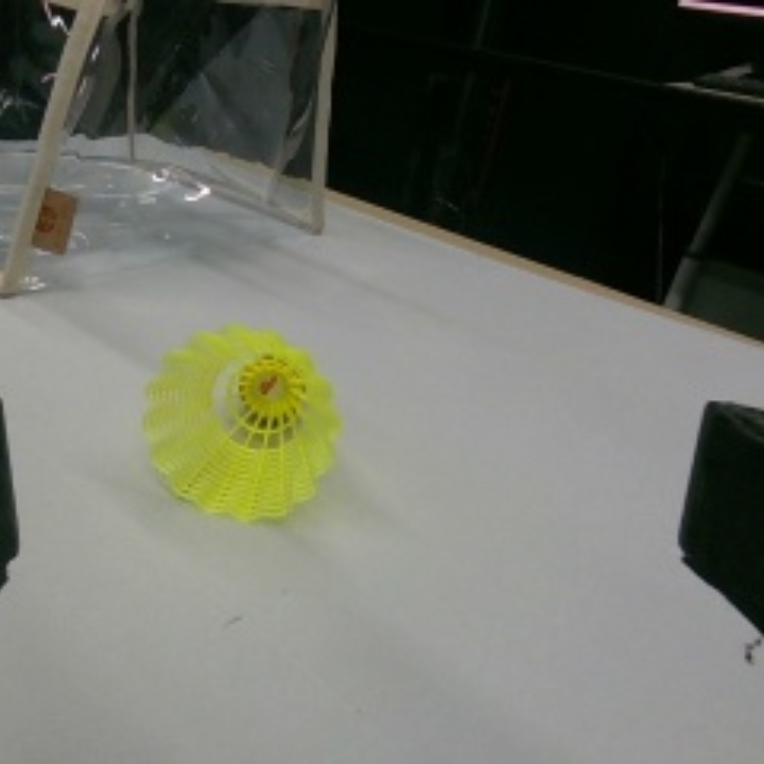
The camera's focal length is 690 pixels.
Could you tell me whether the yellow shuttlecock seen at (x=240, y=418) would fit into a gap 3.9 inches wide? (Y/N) Y
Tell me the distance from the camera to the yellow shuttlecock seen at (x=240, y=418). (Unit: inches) 10.3 inches
